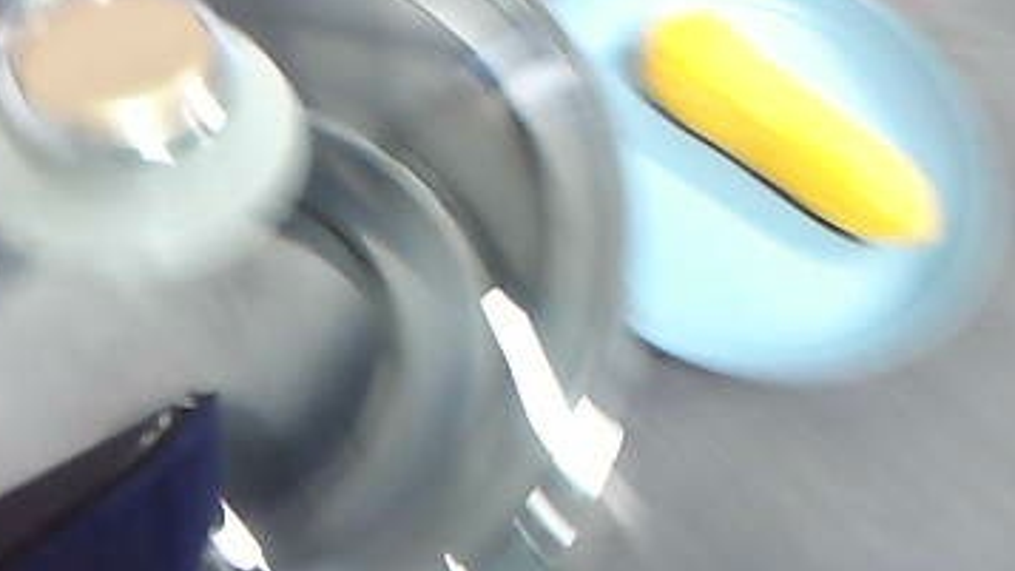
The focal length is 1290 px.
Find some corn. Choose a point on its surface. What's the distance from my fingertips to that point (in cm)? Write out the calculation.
Where the fingertips would meet: pixel (659, 429), depth ≈ 13.3 cm
Corn: pixel (706, 75), depth ≈ 50.1 cm
Forward = object depth - fingertip depth = 50.1 - 13.3 = 36.8 cm
Right of the fingertips ≈ 1.8 cm
Down from the fingertips ≈ -6.3 cm
Distance = sqrt(forward^2 + right^2 + down^2) = sqrt(36.8^2 + 1.8^2 + (-6.3)^2) = 37.4 cm
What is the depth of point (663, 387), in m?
0.46
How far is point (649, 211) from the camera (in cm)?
49.8
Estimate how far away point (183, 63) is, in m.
0.27
